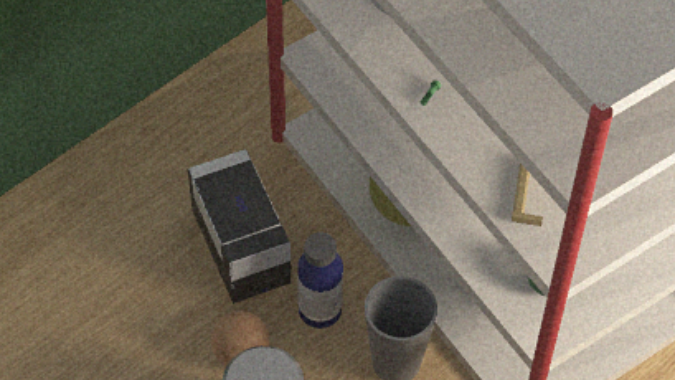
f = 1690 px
### Guess how far the ball located at x=236, y=334 is from the lens. I need it in feet. Answer in JSON.
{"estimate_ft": 5.3}

### distance from camera to the box located at x=240, y=225, in feet? Answer in JSON.
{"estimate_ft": 5.4}

### how far is it the box located at x=240, y=225 to the ball located at x=236, y=334
I need it in feet. Answer in JSON.
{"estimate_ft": 0.4}

### What's the range from the camera to the cup located at x=400, y=318, in feet? Answer in JSON.
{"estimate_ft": 5.3}

